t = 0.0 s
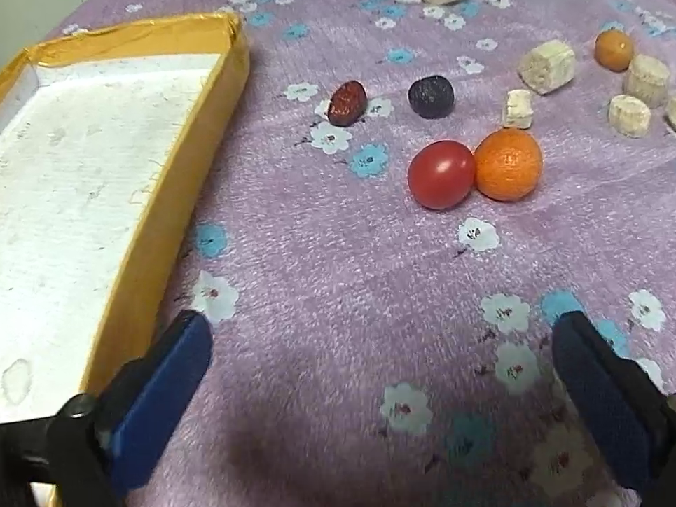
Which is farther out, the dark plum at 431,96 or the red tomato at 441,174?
dark plum
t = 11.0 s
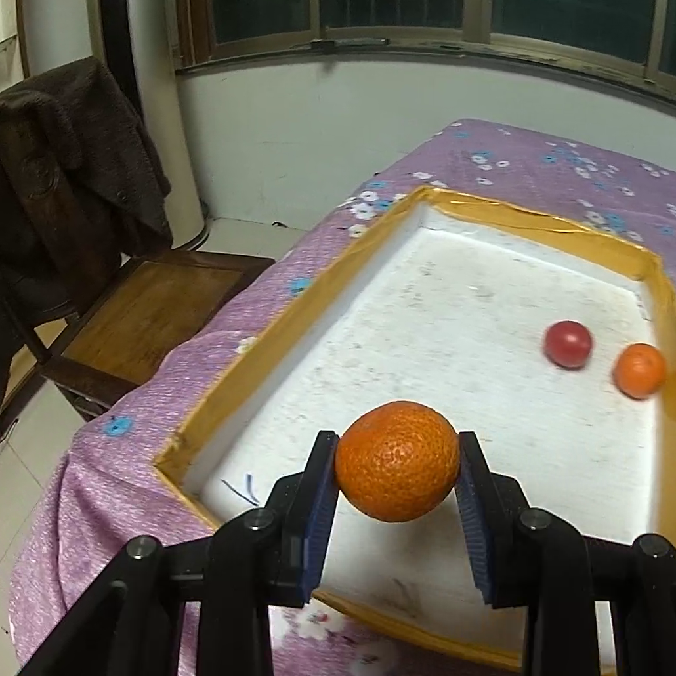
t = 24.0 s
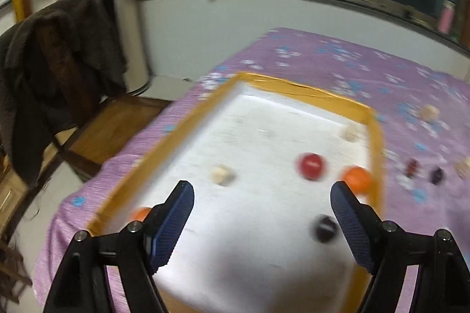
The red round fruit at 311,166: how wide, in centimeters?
3.3
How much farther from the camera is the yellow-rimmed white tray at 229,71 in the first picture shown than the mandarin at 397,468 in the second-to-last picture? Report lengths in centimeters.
13.5
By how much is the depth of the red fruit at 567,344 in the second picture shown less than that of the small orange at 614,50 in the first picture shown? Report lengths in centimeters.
4.0
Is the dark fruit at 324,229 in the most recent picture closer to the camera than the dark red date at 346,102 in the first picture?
Yes.
